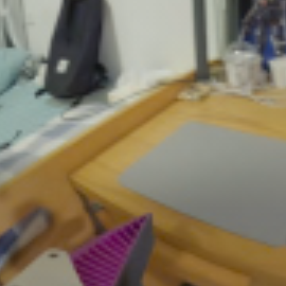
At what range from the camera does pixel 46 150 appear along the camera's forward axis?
57.6 centimetres

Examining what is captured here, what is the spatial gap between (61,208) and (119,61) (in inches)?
33.75

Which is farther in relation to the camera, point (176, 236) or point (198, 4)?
point (198, 4)

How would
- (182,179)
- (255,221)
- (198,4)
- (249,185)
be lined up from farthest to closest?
(198,4), (182,179), (249,185), (255,221)

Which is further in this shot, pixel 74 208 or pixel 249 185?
pixel 74 208

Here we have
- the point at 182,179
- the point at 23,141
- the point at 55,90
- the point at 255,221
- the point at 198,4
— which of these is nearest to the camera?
the point at 255,221

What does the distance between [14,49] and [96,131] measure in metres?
1.499

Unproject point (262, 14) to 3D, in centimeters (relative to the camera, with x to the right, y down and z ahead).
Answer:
(29.4, -33.2, 61.1)

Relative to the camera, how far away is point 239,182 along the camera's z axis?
0.373m

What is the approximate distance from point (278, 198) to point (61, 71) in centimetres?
108.2

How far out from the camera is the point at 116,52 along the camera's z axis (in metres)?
1.186

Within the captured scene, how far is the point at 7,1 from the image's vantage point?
1655 millimetres

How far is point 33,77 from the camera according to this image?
1.562 meters

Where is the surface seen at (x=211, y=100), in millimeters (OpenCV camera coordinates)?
(154, -98, 616)

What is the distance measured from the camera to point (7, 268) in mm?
407

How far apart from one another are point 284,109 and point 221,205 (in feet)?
0.990

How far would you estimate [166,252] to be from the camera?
0.341 metres

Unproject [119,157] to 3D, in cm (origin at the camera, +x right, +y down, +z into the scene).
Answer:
(-4.3, 2.5, 48.9)

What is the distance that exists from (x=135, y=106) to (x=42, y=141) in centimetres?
24.9

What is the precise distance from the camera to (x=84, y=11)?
112.9cm

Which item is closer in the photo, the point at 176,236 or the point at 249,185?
the point at 176,236

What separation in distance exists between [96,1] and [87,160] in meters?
0.858

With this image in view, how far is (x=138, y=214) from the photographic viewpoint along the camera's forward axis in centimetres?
36.2
